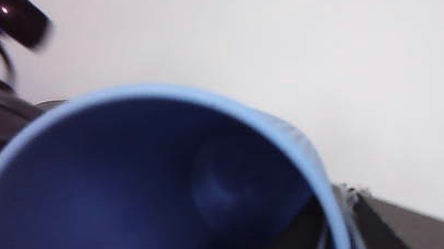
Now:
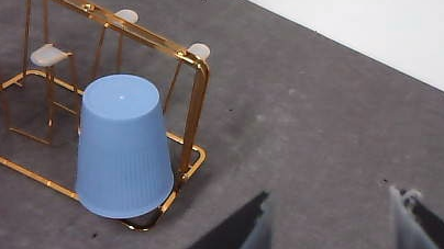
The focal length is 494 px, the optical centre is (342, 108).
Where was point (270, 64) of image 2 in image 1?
hidden
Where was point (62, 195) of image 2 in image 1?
out of view
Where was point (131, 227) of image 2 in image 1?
out of view
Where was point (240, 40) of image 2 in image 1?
hidden
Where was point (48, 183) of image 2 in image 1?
out of view
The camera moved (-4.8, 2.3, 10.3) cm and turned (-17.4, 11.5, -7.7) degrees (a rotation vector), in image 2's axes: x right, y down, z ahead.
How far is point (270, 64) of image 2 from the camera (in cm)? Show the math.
Same point in image 1: hidden, so can't triangulate
Estimated depth ~ 75.3 cm
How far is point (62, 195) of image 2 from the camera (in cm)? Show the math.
Same point in image 1: out of view, so can't triangulate
Estimated depth ~ 47.4 cm
